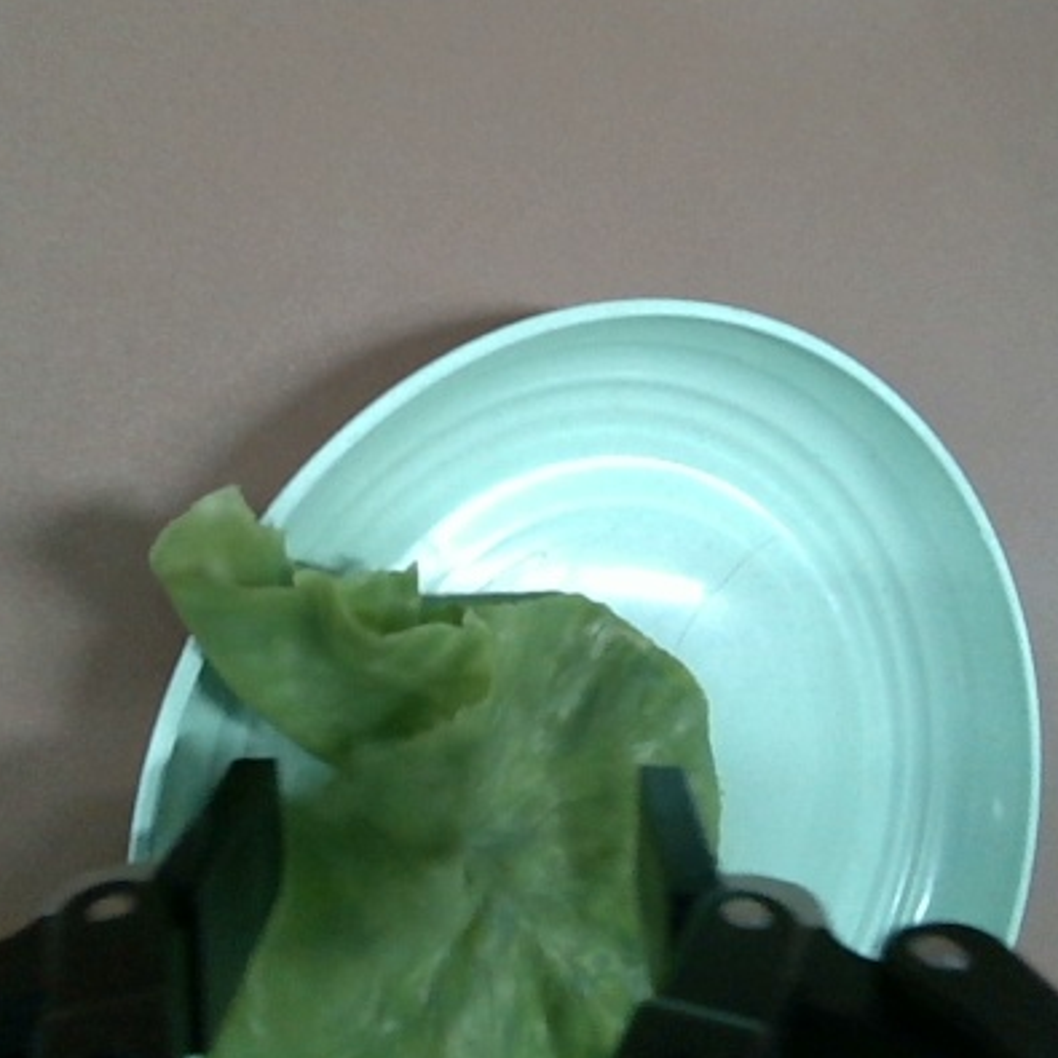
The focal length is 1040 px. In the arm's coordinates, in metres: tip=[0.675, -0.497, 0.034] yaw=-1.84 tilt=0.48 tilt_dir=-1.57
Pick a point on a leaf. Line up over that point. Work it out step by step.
Leaf: at (462, 791)
Going straight down, the gripper lands at: (450, 840)
Gap right in the image ≈ 0.002 m
Gap up in the image ≈ 0.008 m
Image right, in the arm's axes = (cos(yaw), sin(yaw)) = (cos(-1.84), sin(-1.84)) = (-0.266, -0.964)
Image up, in the arm's axes = (-sin(yaw), cos(yaw)) = (0.964, -0.266)
Move = gap right × image right + gap up × image up = 0.002 × (-0.266, -0.964) + 0.008 × (0.964, -0.266) = (0.007, -0.004) m
Goal = tip + move = (0.675, -0.497) + (0.007, -0.004) = (0.682, -0.501) m
Length of the move = √(0.007² + (-0.004)²) = 0.008 m
Lined up already (within 0.02 m)? 0.008 < 0.02, so yes
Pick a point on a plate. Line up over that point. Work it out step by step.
Plate: at (837, 577)
Going straight down, the gripper lands at: (450, 840)
Gap right in the image ≈ 0.100 m
Gap up in the image ≈ 0.036 m
Image right, in the arm's axes = (cos(yaw), sin(yaw)) = (cos(-1.84), sin(-1.84)) = (-0.266, -0.964)
Image up, in the arm's axes = (-sin(yaw), cos(yaw)) = (0.964, -0.266)
Move = gap right × image right + gap up × image up = 0.100 × (-0.266, -0.964) + 0.036 × (0.964, -0.266) = (0.008, -0.106) m
Goal = tip + move = (0.675, -0.497) + (0.008, -0.106) = (0.683, -0.603) m
Length of the move = √(0.008² + (-0.106)²) = 0.106 m
Lined up already (within 0.02 m)? 0.106 ≥ 0.02, so no
